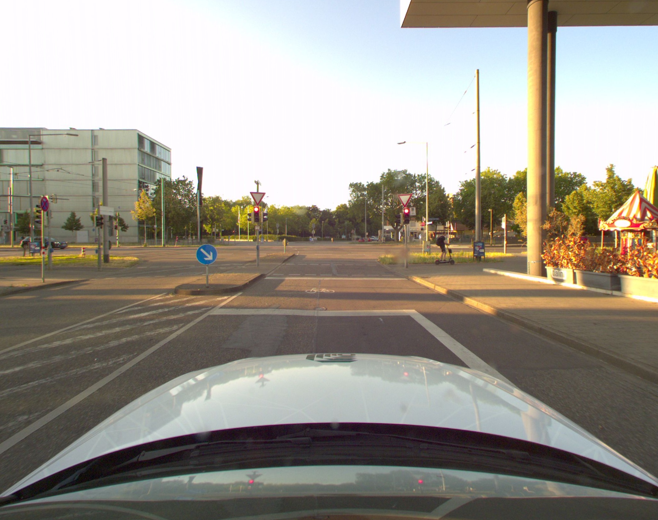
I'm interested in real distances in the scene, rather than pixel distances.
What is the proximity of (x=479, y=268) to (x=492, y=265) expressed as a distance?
6.42ft

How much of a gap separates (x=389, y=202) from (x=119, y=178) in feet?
210

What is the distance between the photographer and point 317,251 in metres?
29.3

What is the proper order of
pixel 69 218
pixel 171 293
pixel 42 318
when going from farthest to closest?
pixel 69 218 → pixel 171 293 → pixel 42 318

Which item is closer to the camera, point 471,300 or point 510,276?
point 471,300

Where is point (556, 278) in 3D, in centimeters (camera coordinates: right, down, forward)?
(691, 54, 931)

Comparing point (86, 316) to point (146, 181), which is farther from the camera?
point (146, 181)

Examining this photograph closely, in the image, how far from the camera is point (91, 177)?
6879cm

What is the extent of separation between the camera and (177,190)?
70415 mm

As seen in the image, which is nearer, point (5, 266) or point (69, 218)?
point (5, 266)

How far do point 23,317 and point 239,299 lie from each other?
4272 mm

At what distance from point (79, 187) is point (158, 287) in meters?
81.1

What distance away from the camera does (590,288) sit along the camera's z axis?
26.6ft

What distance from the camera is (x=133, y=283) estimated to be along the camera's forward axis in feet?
36.7

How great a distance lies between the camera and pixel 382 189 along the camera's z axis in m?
65.2

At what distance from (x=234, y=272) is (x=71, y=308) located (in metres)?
5.77

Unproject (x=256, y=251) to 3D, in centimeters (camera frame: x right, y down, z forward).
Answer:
(-718, -90, 2984)

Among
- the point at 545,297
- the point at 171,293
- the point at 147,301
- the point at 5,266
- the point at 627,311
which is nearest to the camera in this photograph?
the point at 627,311

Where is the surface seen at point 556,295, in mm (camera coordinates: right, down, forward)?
(5300, 813, 7187)

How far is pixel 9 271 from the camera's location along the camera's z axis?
15.0m

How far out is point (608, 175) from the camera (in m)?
23.6

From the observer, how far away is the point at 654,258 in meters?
6.31

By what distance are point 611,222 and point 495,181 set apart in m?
67.6
